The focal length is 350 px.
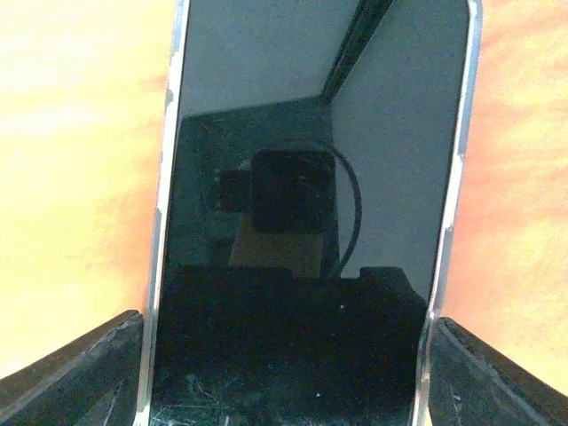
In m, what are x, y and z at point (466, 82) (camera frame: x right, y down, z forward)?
(0.043, -0.030, 0.081)

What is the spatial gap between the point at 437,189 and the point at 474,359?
1.47 inches

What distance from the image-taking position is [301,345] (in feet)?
0.279

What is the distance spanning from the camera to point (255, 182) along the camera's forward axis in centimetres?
8.2

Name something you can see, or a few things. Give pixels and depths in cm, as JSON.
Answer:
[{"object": "phone", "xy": [311, 222], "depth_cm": 8.2}]

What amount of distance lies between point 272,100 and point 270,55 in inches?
0.41

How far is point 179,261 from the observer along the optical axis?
8.3 cm

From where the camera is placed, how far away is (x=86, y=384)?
6.4cm

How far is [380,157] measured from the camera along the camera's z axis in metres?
0.081

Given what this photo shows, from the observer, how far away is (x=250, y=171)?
82 mm

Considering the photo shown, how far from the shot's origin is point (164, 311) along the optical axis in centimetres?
8.4

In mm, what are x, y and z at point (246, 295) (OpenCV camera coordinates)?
(-9, 20, 84)

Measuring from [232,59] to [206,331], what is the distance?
2.56 inches

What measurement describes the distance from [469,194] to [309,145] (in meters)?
0.051

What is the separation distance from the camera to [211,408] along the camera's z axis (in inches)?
3.40
